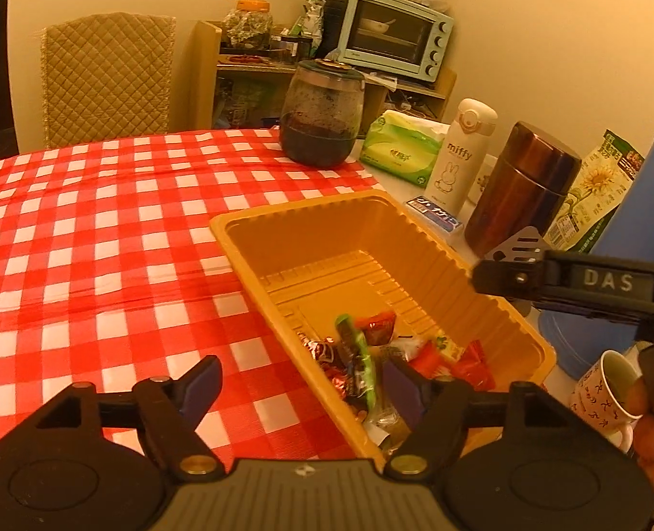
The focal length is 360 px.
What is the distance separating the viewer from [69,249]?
1.025ft

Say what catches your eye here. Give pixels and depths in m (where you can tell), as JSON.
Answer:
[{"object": "orange plastic tray", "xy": [434, 254], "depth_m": 0.361}, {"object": "dark glass jar", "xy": [321, 115]}, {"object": "chair", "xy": [107, 77], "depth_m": 0.827}, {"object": "mug", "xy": [607, 394]}]

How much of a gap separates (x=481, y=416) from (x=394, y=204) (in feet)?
1.085

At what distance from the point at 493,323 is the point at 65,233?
46.4 centimetres

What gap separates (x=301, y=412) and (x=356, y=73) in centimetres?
48.1

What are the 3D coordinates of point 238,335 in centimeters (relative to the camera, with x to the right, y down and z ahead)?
(-7.5, 5.9, 29.5)

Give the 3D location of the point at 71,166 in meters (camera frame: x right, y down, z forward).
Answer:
(-0.382, -0.153, 0.428)

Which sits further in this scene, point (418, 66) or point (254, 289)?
point (418, 66)

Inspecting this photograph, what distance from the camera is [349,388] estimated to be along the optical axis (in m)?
0.254

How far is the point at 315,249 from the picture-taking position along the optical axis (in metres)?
0.378

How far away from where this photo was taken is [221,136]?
0.579 metres

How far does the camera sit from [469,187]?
51.4 cm

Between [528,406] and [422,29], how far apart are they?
54.65 inches

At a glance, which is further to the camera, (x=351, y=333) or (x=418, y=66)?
(x=418, y=66)

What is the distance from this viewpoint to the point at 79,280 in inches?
11.25

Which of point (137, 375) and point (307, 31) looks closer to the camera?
point (137, 375)

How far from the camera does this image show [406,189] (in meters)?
0.595

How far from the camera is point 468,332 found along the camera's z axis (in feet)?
1.097
